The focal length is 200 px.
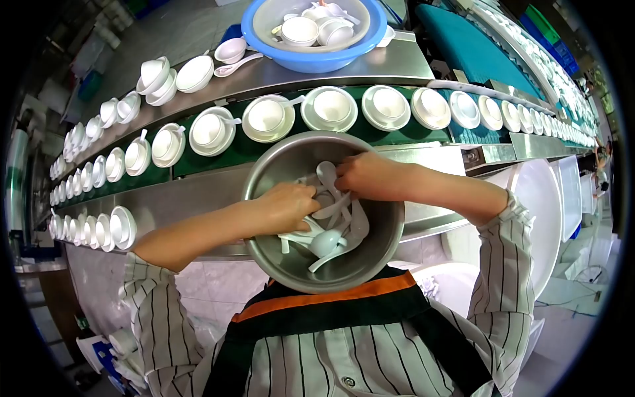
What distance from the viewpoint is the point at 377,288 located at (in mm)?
246

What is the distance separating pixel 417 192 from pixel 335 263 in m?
0.21

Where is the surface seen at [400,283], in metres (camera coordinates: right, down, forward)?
(0.119, 0.135, 0.247)

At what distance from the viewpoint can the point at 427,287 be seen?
3.115 feet

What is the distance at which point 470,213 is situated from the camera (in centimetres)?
22.4

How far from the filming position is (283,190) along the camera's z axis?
0.941 ft

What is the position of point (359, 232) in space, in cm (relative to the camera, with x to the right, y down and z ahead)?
(8.0, 8.2, 35.6)

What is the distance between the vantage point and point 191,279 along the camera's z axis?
1.30 meters

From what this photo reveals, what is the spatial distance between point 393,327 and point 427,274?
940mm

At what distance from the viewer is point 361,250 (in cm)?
34.5

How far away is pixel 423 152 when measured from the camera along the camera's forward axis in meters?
0.41

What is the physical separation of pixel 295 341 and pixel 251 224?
0.15m

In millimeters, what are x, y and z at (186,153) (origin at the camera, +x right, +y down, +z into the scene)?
(-347, -90, 461)

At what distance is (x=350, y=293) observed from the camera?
24.5cm

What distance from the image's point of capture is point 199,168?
45.7 cm
